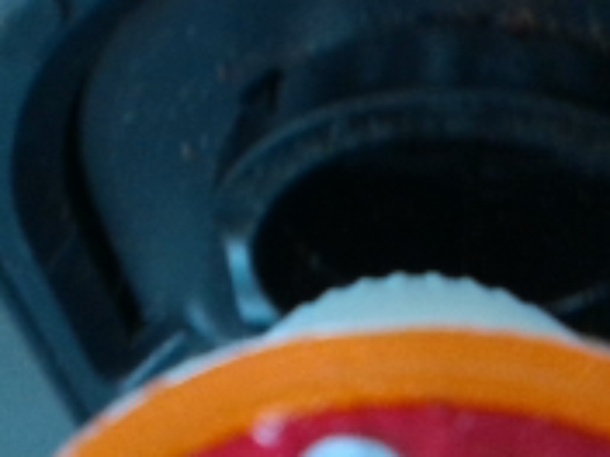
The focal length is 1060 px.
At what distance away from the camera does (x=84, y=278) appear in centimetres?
13.9

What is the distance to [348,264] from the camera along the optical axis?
14.0 cm

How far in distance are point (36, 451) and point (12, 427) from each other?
0.019 metres

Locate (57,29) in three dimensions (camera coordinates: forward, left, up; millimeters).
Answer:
(99, 23, 19)

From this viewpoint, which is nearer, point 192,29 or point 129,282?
point 192,29

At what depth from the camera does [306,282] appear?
138mm

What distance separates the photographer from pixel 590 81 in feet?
0.334

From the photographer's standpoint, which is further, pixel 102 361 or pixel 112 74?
pixel 102 361

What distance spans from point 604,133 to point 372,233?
0.046 m

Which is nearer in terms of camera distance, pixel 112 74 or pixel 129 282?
pixel 112 74

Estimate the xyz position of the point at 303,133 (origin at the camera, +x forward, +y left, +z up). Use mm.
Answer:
(107, 0, 10)

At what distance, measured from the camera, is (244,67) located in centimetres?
11.3

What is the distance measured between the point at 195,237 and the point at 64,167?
0.85 inches

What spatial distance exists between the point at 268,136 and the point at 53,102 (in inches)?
0.92

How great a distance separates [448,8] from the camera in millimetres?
103

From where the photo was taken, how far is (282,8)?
10.6cm

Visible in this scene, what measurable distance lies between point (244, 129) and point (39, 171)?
0.025 m

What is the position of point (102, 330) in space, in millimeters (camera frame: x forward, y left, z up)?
(147, 28, -14)

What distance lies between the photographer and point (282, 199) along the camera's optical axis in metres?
0.127

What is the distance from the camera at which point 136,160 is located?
12.8cm
